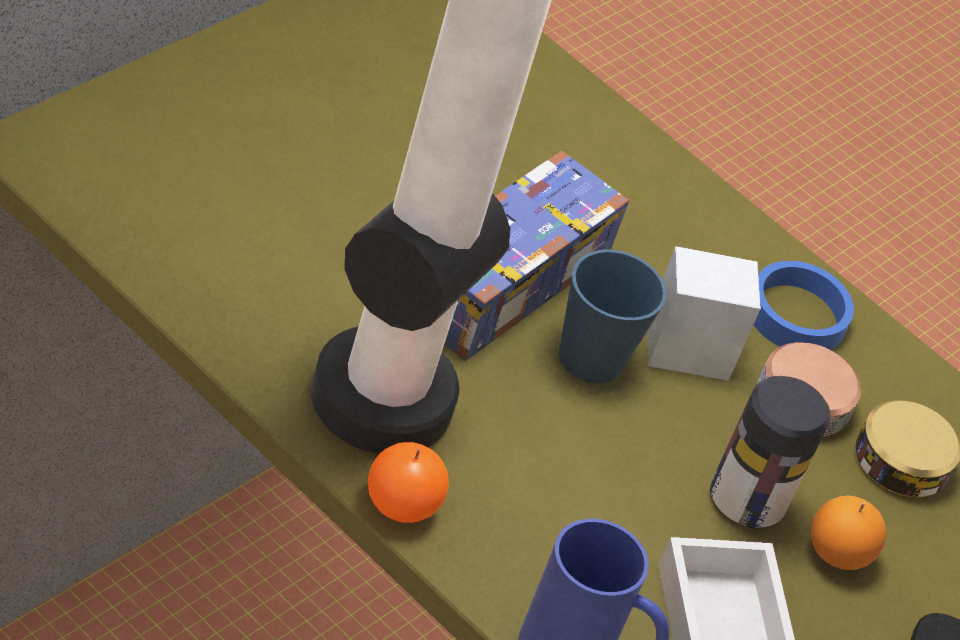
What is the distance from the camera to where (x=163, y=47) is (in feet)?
7.804

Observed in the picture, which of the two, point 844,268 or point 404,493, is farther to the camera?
point 844,268

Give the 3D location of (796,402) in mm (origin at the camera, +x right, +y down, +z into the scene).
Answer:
(252, 66, 2074)

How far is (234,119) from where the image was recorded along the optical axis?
7.657 ft

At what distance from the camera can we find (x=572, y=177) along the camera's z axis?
227.4 cm

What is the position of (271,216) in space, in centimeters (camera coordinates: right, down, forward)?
(-18.1, -9.0, 225.9)

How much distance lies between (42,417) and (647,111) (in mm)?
1373

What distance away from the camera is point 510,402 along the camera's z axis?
85.51 inches

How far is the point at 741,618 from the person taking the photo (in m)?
2.064

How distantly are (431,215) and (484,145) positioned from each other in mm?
80

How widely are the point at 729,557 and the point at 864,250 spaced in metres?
1.660

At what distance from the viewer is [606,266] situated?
2198 mm

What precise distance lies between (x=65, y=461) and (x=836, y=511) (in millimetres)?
979

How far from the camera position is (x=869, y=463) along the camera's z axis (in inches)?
86.52

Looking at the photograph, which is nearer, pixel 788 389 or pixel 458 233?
pixel 458 233

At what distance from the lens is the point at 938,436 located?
7.252 feet
